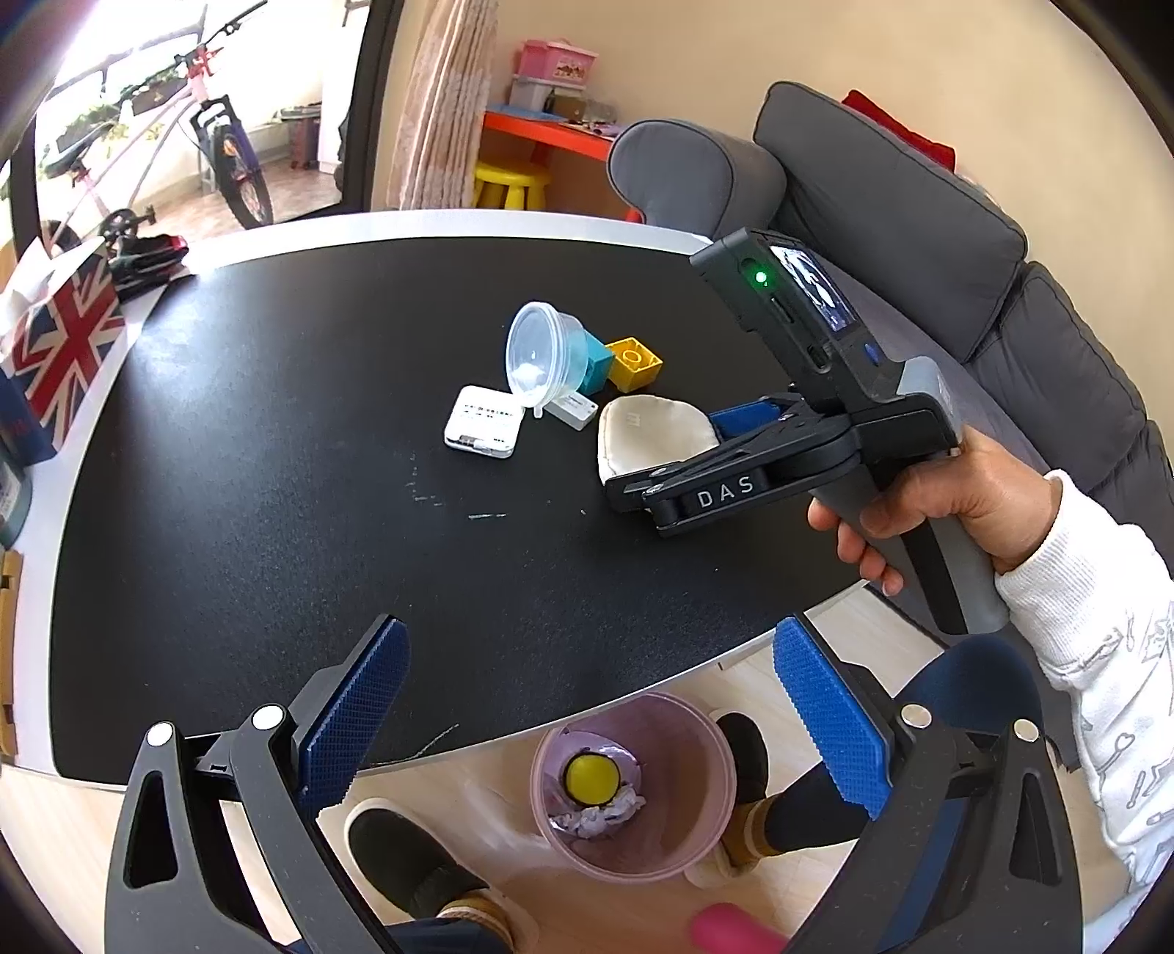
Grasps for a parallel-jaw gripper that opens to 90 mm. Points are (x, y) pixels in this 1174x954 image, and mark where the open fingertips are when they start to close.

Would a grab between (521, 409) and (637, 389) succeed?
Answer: No

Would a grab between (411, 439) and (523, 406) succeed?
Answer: No

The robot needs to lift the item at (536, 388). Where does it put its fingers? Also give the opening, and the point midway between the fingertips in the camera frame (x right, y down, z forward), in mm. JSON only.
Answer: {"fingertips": [[506, 318], [584, 404]], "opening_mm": 85, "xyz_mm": [-29, -80, 247]}

